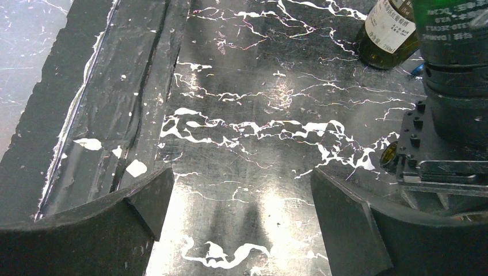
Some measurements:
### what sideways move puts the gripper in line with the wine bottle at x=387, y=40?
right: 17.1 cm

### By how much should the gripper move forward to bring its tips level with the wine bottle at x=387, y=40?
19.1 cm

